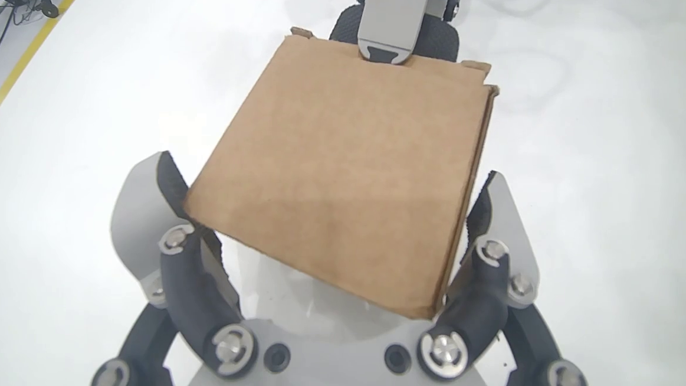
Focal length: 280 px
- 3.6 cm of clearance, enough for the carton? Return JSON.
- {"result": false}
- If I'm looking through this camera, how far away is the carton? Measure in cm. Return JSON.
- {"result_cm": 8.7}
